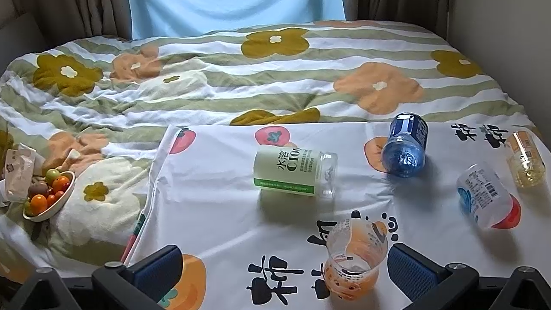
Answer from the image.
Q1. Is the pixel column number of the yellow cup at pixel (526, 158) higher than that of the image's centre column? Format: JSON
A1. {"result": "yes"}

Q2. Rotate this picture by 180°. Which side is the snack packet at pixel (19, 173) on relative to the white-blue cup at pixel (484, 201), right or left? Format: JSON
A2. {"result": "right"}

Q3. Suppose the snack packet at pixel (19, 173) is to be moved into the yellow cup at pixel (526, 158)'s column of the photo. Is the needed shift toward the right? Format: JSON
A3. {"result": "yes"}

